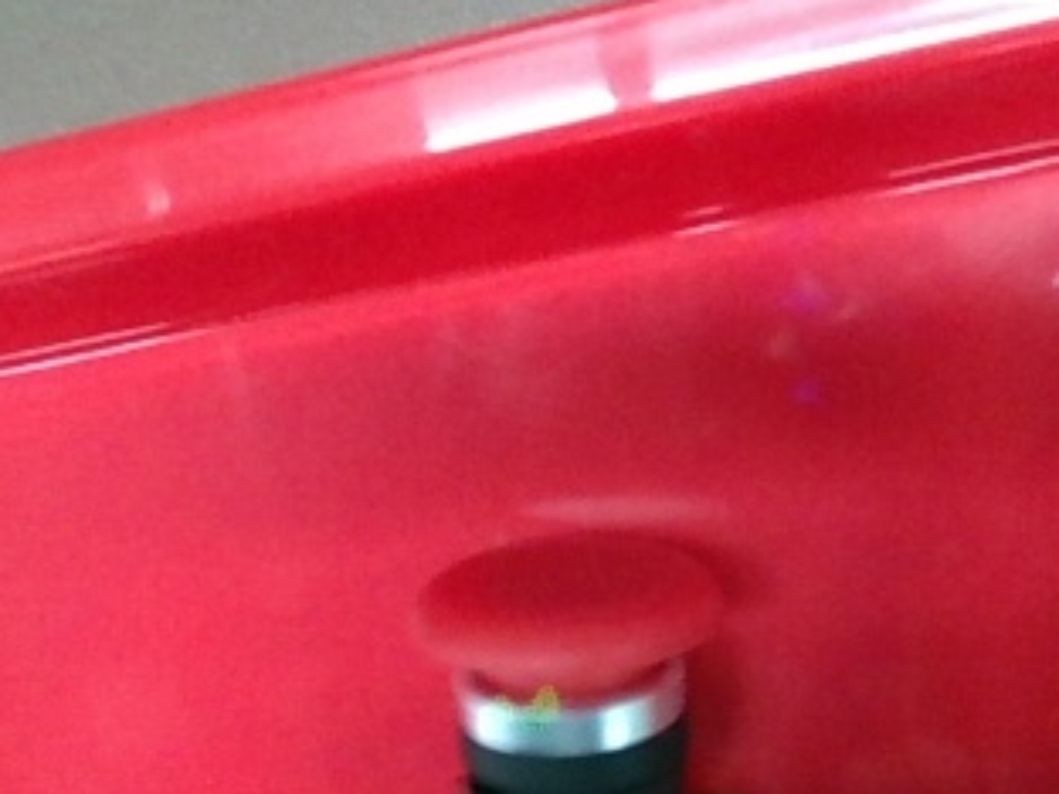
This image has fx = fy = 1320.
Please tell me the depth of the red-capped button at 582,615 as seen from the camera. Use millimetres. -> 168
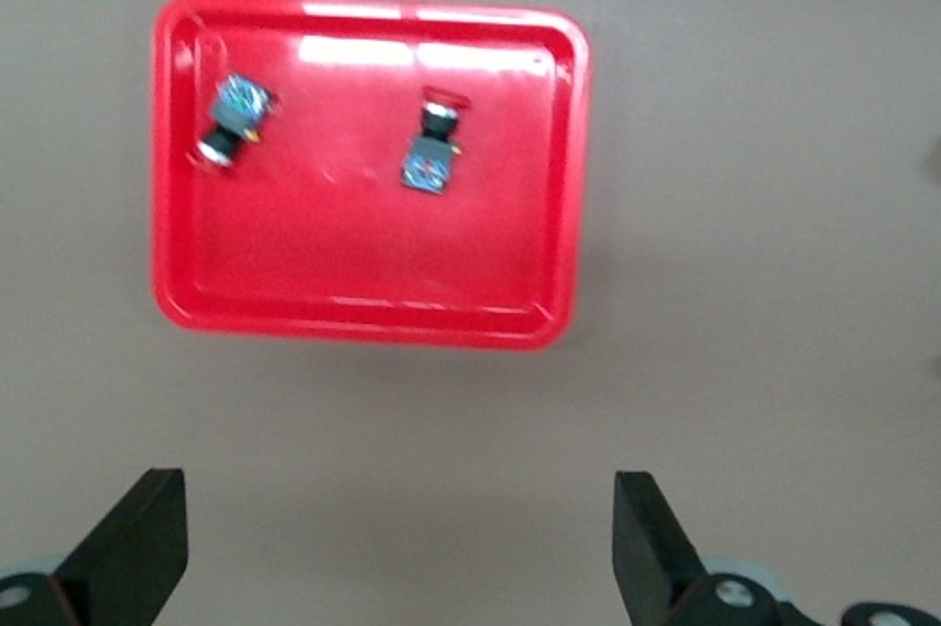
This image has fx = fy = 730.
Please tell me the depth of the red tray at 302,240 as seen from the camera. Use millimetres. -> 591
